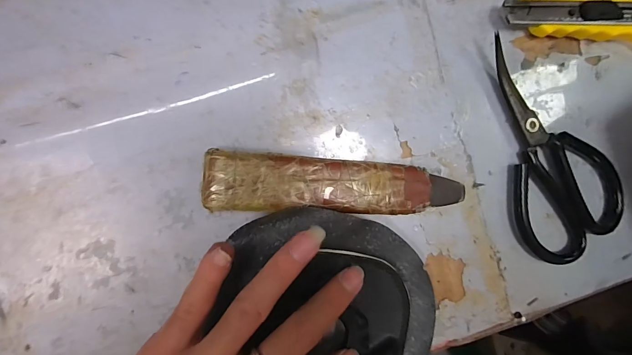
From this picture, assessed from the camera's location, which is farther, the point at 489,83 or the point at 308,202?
the point at 489,83

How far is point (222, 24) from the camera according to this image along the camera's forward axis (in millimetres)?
223

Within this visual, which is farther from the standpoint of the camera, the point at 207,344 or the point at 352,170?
the point at 352,170

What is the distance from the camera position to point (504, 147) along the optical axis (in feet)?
0.88

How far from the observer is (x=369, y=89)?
244 millimetres

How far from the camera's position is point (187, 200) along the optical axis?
0.23m

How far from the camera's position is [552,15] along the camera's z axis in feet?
0.84

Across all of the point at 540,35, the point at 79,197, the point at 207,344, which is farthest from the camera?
the point at 540,35

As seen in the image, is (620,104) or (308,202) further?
(620,104)

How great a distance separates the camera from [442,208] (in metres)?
0.26

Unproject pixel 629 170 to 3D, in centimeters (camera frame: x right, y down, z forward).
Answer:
(27.3, -0.6, 28.7)

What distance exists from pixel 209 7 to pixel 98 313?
8.61 inches

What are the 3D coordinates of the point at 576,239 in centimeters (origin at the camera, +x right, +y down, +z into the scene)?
(21.4, 5.1, 27.1)

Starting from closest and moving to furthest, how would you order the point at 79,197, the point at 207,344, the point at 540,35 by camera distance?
the point at 207,344 < the point at 79,197 < the point at 540,35

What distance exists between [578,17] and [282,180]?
10.25 inches

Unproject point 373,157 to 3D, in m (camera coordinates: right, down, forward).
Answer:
(0.043, -0.015, 0.247)

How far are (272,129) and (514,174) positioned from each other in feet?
0.64

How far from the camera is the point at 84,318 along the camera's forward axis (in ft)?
0.72

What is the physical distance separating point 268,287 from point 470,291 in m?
0.18

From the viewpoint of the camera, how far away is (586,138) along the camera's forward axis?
0.908 ft

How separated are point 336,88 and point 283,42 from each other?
49mm

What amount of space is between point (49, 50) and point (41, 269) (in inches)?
5.56

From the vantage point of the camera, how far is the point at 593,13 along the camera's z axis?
0.830ft
